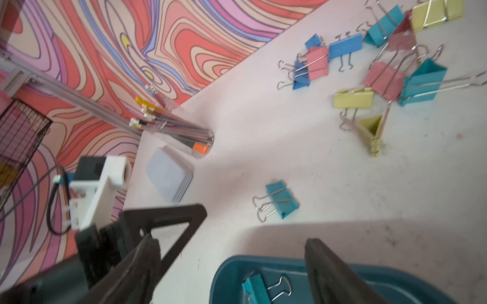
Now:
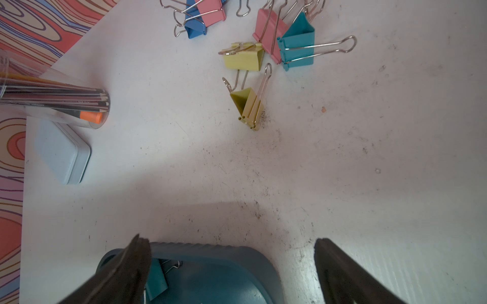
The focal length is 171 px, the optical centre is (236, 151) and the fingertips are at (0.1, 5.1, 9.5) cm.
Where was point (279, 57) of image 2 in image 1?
[395, 95]
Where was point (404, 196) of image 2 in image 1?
out of view
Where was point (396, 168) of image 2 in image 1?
out of view
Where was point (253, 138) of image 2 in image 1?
[373, 164]
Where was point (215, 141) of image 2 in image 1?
[326, 167]
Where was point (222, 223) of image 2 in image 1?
[343, 248]
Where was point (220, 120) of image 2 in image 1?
[330, 149]
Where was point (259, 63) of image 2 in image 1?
[372, 101]
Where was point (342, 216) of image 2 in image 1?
out of view
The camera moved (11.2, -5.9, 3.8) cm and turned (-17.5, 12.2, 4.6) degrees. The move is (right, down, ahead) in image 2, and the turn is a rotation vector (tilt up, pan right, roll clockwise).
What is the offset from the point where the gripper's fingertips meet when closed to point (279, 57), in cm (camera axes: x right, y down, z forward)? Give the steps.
Match in image 1: (395, 95)
Lens distortion: small
With the camera's turn undone = (395, 95) rotated by (17.5, -12.2, -4.6) degrees = (349, 32)
Shift in x = 349 - 279 = 70 px
Pixels from centre = 349 - 236 = 113 px
Depth = (focal length · move right - pixels from centre · move ahead) / shift = (171 · 11.2 - 113 · 3.8) / 70 = (1915.2 - 429.4) / 70 = 1485.8 / 70 = 21.2 cm
Right of the camera ≈ 5.4 cm
Down from the camera ≈ -10.9 cm
From the fingertips = (right, down, depth) - fingertips = (5.4, -10.9, 21.2) - (0.1, 5.1, 9.5) = (5.3, -16.0, 11.7) cm
Between the fingers? no
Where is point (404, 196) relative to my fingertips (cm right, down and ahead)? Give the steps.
Match in image 1: out of view, so can't triangulate
Depth ≈ 16.2 cm
Right of the camera ≈ 16.0 cm
Down from the camera ≈ 3.9 cm
From the fingertips = (right, down, depth) - fingertips = (16.0, 3.9, 16.2) - (0.1, 5.1, 9.5) = (15.9, -1.2, 6.7) cm
Between the fingers? no
